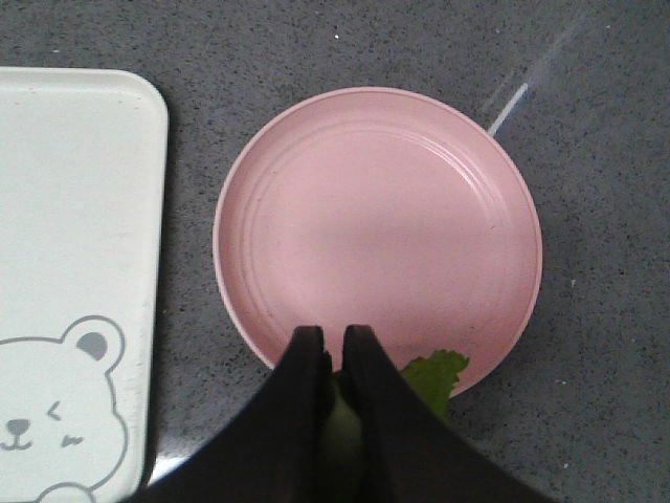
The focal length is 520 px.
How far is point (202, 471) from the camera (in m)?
0.064
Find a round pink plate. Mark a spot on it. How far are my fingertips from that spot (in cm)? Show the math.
Where the fingertips would meet: at (334, 366), depth ≈ 12.0 cm
Round pink plate: at (373, 209), depth ≈ 34.1 cm
Forward = object depth − fingertip depth = 34.1 − 12.0 = 22.1 cm
Right of the fingertips ≈ 2.5 cm
Down from the fingertips ≈ -4.8 cm
Total distance = √(forward² + right² + down²) = √(22.1² + 2.5² + (-4.8)²) = 22.8 cm
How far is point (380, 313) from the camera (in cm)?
32.4
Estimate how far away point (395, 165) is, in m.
0.349
